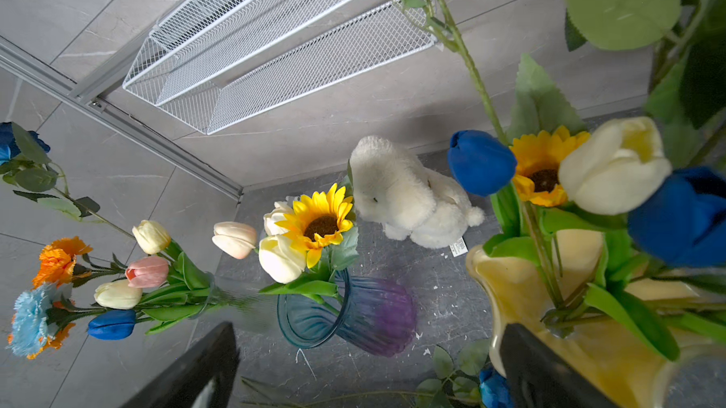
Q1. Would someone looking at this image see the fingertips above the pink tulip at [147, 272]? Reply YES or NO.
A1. NO

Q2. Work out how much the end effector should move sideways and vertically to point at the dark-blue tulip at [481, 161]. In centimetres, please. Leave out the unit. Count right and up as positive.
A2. [+6.1, +2.6]

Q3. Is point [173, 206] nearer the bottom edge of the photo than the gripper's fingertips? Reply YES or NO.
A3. NO

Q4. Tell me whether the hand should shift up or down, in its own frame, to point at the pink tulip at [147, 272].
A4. down

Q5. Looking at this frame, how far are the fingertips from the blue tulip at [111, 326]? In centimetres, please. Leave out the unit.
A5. 39.7

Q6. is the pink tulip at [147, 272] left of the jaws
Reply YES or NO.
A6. YES

